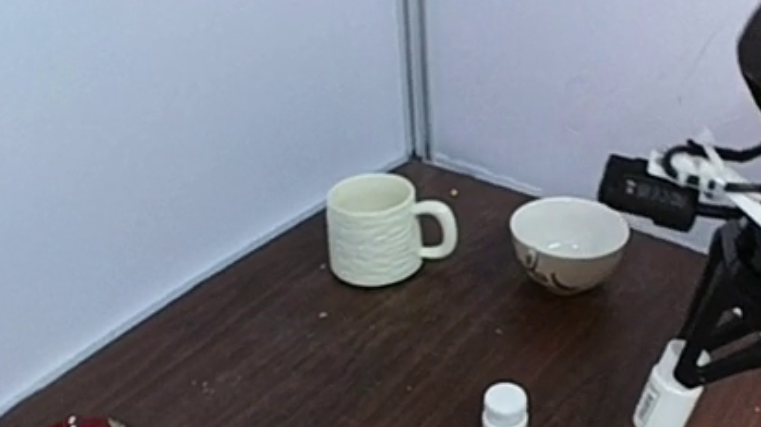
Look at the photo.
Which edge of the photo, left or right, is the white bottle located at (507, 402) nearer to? Right.
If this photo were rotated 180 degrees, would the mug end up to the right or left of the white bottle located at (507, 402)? Right.
